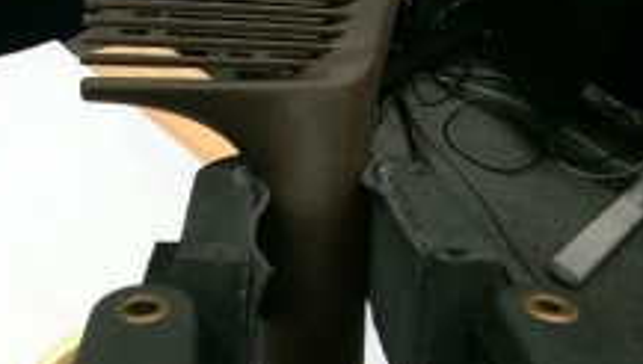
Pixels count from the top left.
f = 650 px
Check whether the camera can see a comb. (Y/N)

Y

